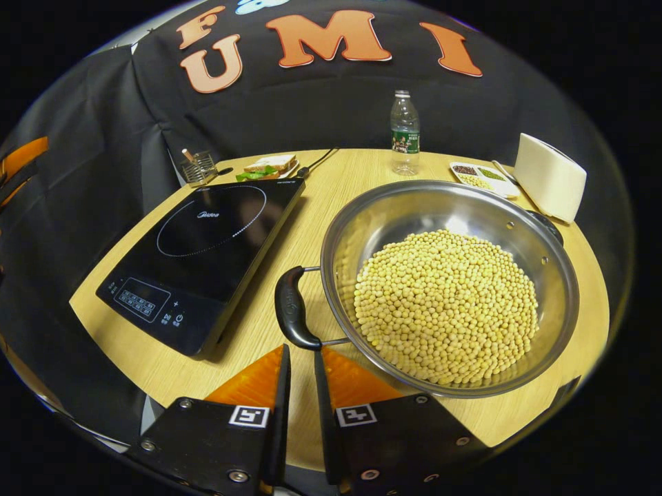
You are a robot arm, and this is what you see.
How far back from the lens is the point at (221,242)? -> About 26.1 centimeters.
Does the point at (249,324) lie farther from the camera than the point at (187,332)? Yes or no? -> Yes.
Compare the depth of the point at (118,212) and the point at (301,230); which is closer to the camera? -> The point at (301,230).
